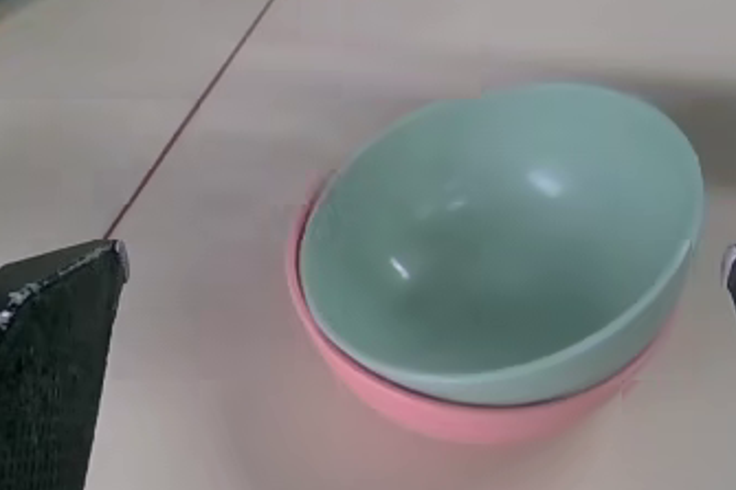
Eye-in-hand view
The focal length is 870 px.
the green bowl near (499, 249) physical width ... 11.9cm
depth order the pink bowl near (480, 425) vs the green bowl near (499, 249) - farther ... the green bowl
